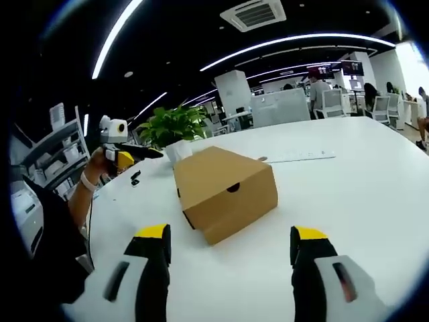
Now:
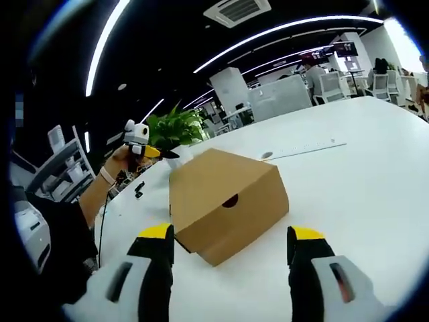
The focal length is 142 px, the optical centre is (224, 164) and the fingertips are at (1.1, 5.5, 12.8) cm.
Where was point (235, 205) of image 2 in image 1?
[237, 191]
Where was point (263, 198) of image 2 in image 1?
[258, 190]
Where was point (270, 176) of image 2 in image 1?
[265, 173]
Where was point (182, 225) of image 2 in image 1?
[190, 204]
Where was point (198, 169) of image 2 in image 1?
[201, 162]
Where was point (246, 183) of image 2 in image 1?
[245, 176]
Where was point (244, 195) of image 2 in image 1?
[244, 185]
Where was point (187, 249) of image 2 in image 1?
[192, 225]
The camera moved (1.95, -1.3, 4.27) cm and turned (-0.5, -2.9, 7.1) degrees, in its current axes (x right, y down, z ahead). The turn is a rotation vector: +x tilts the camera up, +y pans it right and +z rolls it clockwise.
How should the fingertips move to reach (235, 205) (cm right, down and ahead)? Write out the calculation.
Same point in image 1: (237, 191)
Lens distortion: too large to triangulate
Depth by eye: about 16.5 cm
Right of the camera: about 1.4 cm
Down from the camera: about 4.9 cm
Offset = (right, down, depth) - fingertips = (1.4, 4.9, 16.5) - (1.1, 5.5, 12.8) = (0.3, -0.6, 3.7) cm
Would the fingertips close on that exact spot? no
